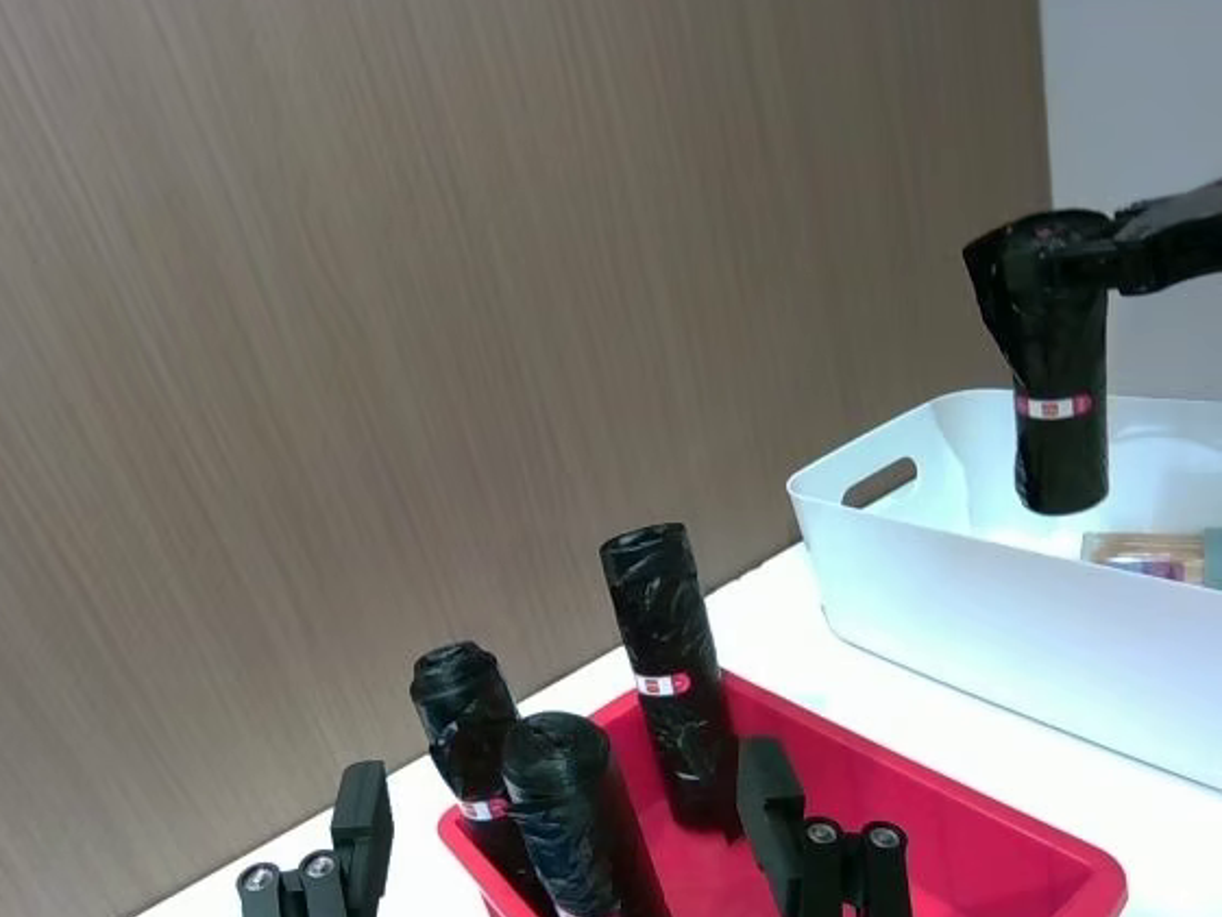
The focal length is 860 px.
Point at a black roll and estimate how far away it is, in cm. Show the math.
Position in the image: (648, 563)
Endpoints: (640, 530), (714, 826)
Size in pixels = √((714 - 640)² + (826 - 530)²) = 305 px
True size ≈ 16.1 cm
Depth = focal length × true size / size in pixels = 860 × 16.1 / 305 = 45.4 cm
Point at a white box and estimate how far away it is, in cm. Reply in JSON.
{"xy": [944, 578], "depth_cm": 46.9}
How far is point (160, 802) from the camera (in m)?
0.533
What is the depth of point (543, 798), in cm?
29.0
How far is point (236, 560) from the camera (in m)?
0.529
